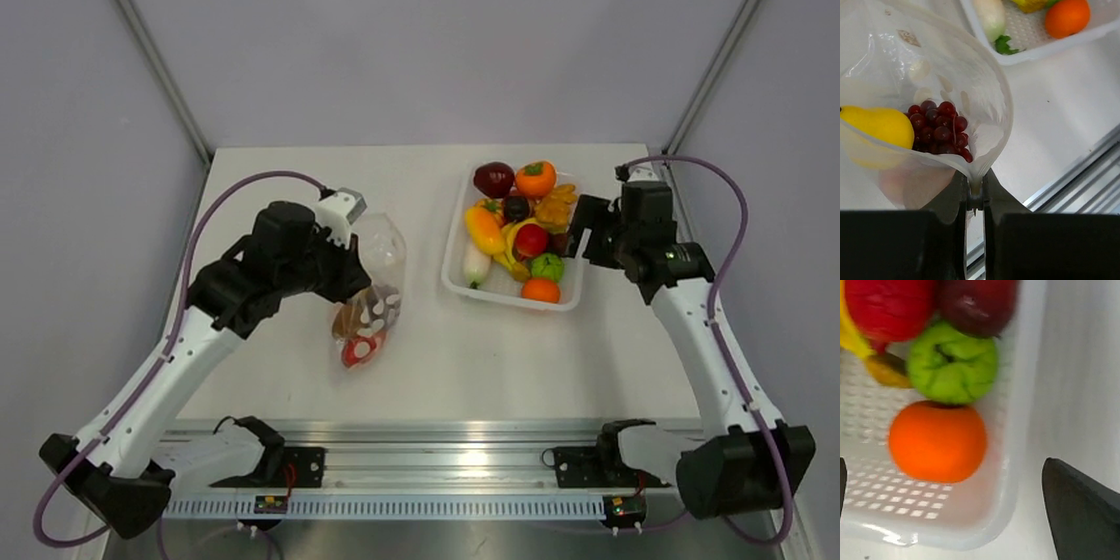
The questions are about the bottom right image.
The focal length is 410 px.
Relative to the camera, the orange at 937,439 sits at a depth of 28.2 cm.
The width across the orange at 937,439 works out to 7.4 cm.
